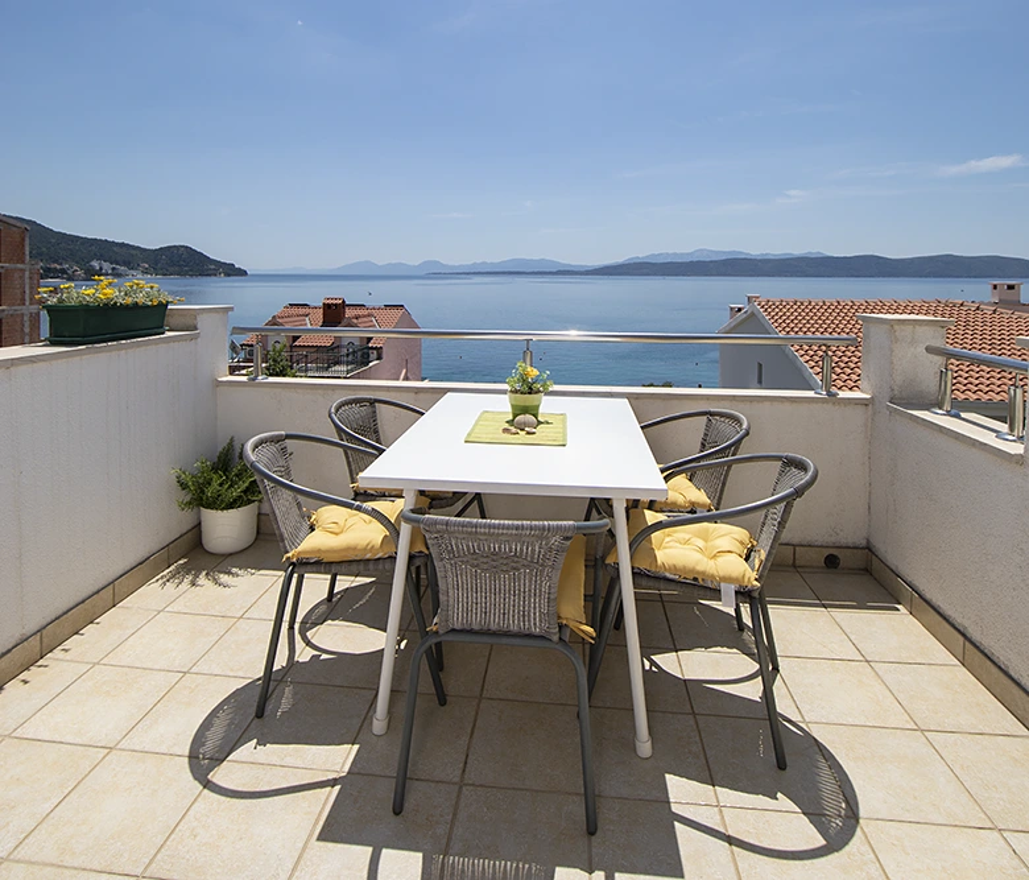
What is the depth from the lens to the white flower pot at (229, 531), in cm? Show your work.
Edge pixels: (200, 527), (258, 527)
True size across the view ≈ 27.7 cm
Size in pixels = 258 − 200 = 58 px
Focal length ≈ 710 px
Distance = focal length × true size / size in pixels = 710 × 27.7 / 58 = 339.1 cm
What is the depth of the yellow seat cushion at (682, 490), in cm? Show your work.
Edge pixels: (651, 507), (714, 507)
True size across the view ≈ 23.9 cm
Size in pixels = 714 − 651 = 63 px
Distance = focal length × true size / size in pixels = 710 × 23.9 / 63 = 269.3 cm
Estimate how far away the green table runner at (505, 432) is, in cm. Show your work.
Edge pixels: (471, 426), (567, 430)
True size across the view ≈ 34.6 cm
Size in pixels = √((567 − 471)² + (430 − 426)²) = 96 px
Distance = focal length × true size / size in pixels = 710 × 34.6 / 96 = 255.9 cm
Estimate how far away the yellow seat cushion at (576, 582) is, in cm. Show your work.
Edge pixels: (577, 535), (588, 643)
True size across the view ≈ 29.4 cm
Size in pixels = √((588 − 577)² + (643 − 535)²) = 109 px
Distance = focal length × true size / size in pixels = 710 × 29.4 / 109 = 191.5 cm
